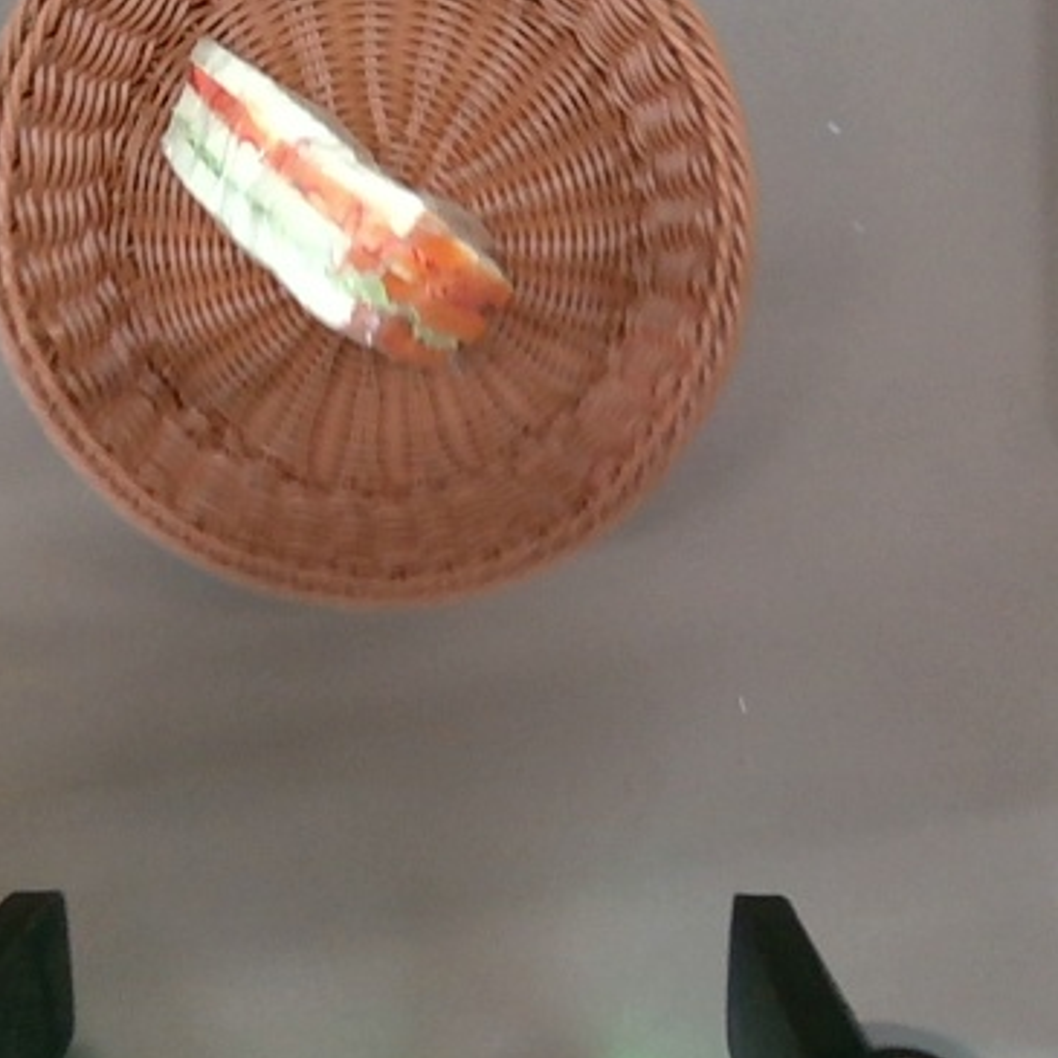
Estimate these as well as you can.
Using the sandwich as the anchor, which vertical direction in the image is the round reddish-brown basket seen at (137, 450)? Answer up or down. Answer: Down.
Using the sandwich as the anchor, say whether the round reddish-brown basket seen at (137, 450) is right or left of it in the image. Answer: Left.
Assess: is the sandwich narrow enough for a finger spread of 5in? Answer: Yes.
